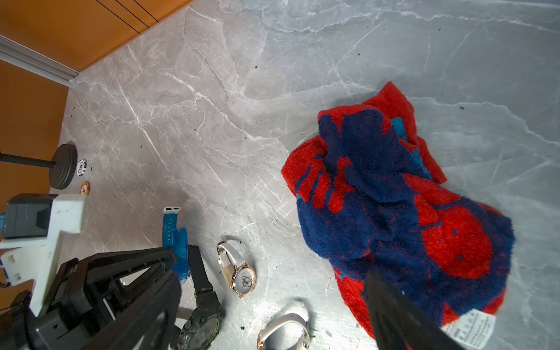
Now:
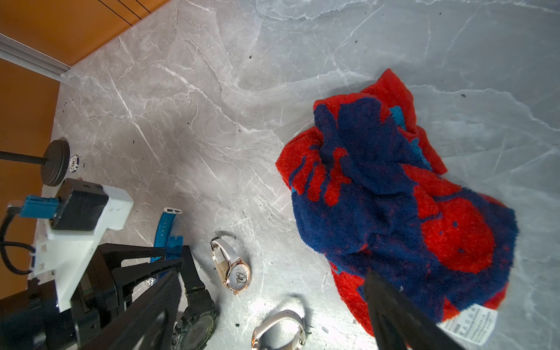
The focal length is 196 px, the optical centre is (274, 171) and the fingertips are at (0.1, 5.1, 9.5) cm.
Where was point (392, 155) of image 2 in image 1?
[394, 165]
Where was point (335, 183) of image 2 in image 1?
[339, 192]
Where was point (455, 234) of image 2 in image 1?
[454, 241]
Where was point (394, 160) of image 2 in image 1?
[395, 170]
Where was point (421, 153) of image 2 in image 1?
[422, 163]
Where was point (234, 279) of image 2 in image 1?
[239, 283]
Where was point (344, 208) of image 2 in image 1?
[347, 215]
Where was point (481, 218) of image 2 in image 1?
[479, 226]
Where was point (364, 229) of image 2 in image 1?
[367, 236]
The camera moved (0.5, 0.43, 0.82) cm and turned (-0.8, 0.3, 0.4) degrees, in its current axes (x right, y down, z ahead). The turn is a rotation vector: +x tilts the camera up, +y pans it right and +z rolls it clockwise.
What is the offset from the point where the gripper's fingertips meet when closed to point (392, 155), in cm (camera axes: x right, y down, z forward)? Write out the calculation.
In image 1: (394, 165)
Lens distortion: small
Without the rotation = (394, 165) rotated by (0.8, -0.3, -0.4) degrees = (393, 161)
Parallax in y = 161 - 155 = 6 px, too small to triangulate
Depth by eye ≈ 16.3 cm
Right of the camera = (x - centre x) × depth / focal length = (392 - 274) × 16.3 / 196 = 9.8 cm
Down from the camera = (y - centre y) × depth / focal length = (155 - 171) × 16.3 / 196 = -1.3 cm
From the fingertips = (right, down, depth) - fingertips = (9.8, -1.3, 16.3) - (0.1, 5.1, 9.5) = (9.7, -6.4, 6.8) cm
Between the fingers? no
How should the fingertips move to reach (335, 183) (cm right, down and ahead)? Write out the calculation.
In image 1: (339, 192)
Lens distortion: small
Without the rotation = (339, 192) rotated by (0.8, -0.3, -0.4) degrees = (338, 189)
Parallax in y = 189 - 183 = 6 px, too small to triangulate
Depth by eye ≈ 16.3 cm
Right of the camera = (x - centre x) × depth / focal length = (335 - 274) × 16.3 / 196 = 5.1 cm
Down from the camera = (y - centre y) × depth / focal length = (183 - 171) × 16.3 / 196 = 1.0 cm
From the fingertips = (right, down, depth) - fingertips = (5.1, 1.0, 16.3) - (0.1, 5.1, 9.5) = (5.0, -4.1, 6.8) cm
Between the fingers? no
